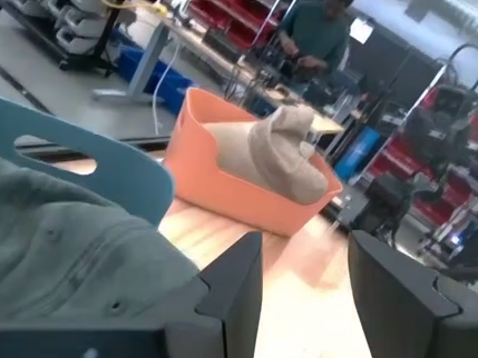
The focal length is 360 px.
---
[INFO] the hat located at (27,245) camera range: 0.20 metres
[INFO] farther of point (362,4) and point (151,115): point (362,4)
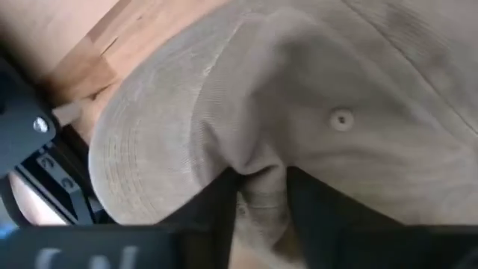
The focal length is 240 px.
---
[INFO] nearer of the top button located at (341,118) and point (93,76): the top button located at (341,118)
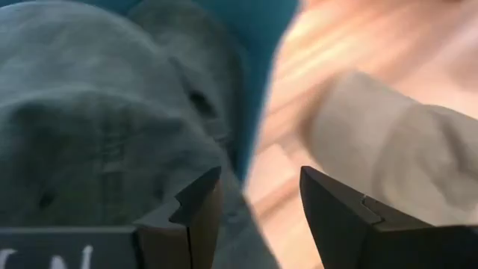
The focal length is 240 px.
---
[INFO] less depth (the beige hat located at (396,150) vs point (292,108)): the beige hat located at (396,150)
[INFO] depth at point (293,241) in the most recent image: 0.26 metres
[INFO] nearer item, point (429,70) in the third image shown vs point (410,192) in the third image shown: point (410,192) in the third image shown
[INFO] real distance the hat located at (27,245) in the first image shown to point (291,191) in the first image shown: 0.39 metres
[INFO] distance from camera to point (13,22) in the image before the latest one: 0.15 metres
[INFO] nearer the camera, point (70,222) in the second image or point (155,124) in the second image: point (155,124) in the second image
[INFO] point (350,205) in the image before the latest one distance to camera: 0.07 metres
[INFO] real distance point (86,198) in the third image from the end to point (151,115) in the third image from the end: 3.03 metres
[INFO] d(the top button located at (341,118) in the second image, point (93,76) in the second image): 0.15 metres
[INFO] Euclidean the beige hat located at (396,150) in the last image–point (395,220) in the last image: 0.21 metres
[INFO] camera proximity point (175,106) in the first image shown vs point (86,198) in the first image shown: point (86,198) in the first image shown
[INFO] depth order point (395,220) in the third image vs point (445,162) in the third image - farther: point (445,162) in the third image
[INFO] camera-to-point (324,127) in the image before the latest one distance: 0.12 metres
